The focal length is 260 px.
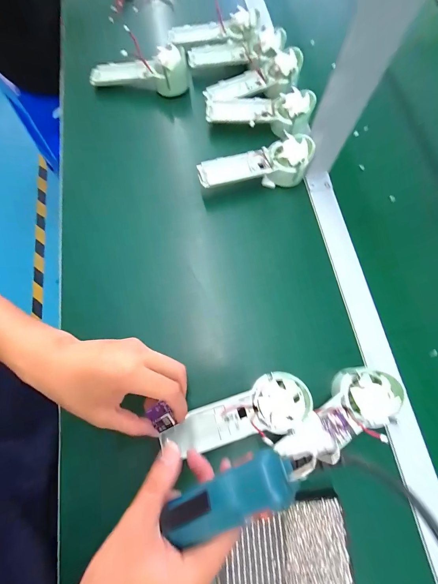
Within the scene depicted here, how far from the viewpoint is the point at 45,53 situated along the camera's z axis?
26.36 inches

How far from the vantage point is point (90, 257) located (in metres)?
0.823

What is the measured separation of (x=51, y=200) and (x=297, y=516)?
1.482m

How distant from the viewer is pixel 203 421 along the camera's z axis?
306 mm

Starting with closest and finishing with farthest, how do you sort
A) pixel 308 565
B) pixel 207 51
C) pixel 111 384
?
pixel 111 384 → pixel 308 565 → pixel 207 51

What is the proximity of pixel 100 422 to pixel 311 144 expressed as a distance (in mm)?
441

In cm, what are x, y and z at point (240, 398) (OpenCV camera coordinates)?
(2.5, 12.5, 30.8)

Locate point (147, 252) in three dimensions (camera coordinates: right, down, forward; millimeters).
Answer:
(-229, -126, 842)

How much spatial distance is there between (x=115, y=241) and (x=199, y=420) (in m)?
0.665

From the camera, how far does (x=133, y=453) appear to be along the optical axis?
0.310 meters

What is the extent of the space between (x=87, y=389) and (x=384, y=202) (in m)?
0.630

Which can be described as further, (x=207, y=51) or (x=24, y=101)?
(x=24, y=101)

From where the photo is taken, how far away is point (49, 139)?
3.414 ft

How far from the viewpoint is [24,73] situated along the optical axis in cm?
78.1

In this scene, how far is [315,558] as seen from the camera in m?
0.267

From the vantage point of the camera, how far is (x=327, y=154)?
0.413 m

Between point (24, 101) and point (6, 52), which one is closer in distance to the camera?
point (6, 52)

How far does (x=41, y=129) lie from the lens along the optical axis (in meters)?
1.013

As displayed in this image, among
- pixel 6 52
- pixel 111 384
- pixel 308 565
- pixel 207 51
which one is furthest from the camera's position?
pixel 6 52

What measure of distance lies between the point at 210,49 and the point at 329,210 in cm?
36.4

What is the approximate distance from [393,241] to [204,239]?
18.85 inches

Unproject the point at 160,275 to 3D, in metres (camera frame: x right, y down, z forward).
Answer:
(-0.201, -0.057, 0.891)

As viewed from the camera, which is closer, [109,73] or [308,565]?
[308,565]
